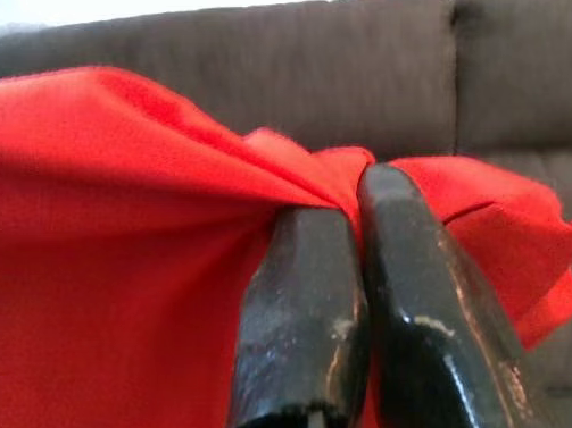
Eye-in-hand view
How much distance separates the camera from pixel (524, 236)? (in mm)
Answer:
86 millimeters
Camera distance of pixel (496, 1)? (in mm)
Answer:
540 millimeters
What's the depth of pixel (403, 63) in this frame? (in mm)
Answer:
542 millimeters
